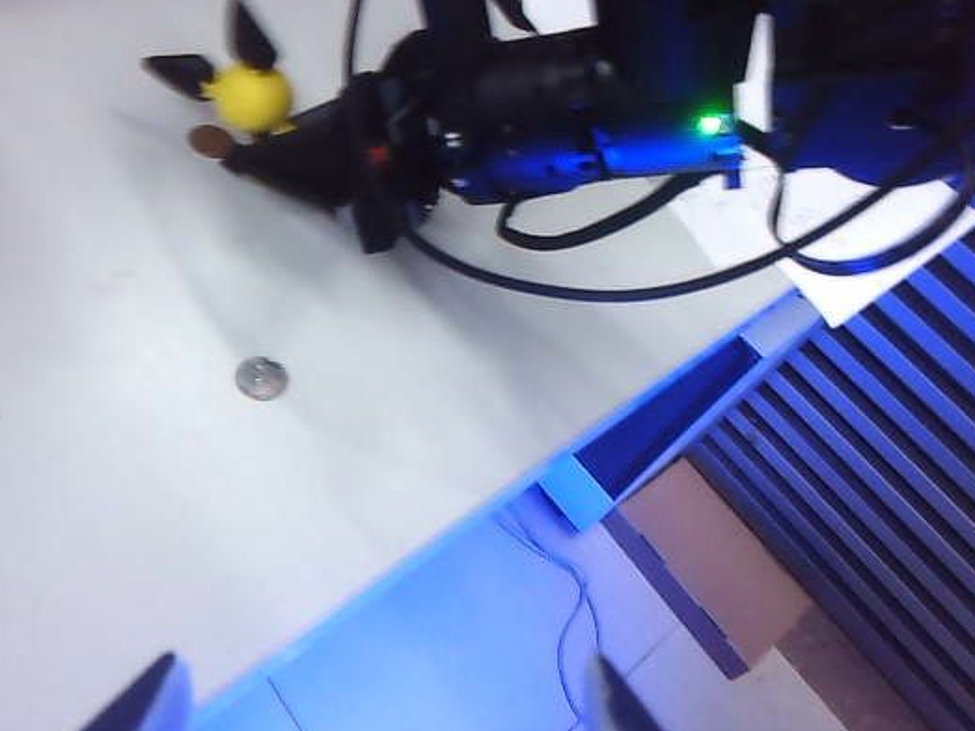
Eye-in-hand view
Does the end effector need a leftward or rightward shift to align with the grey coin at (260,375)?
left
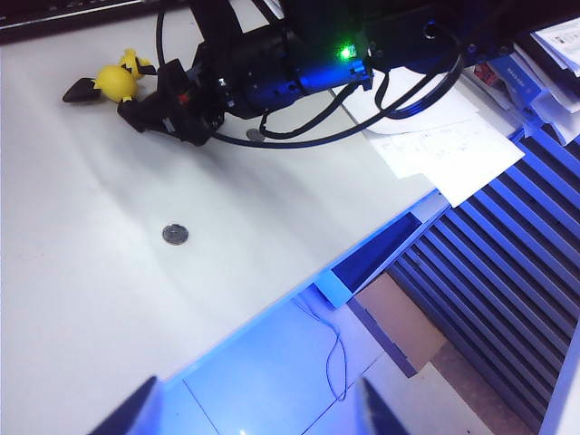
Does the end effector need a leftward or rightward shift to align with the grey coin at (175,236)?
left
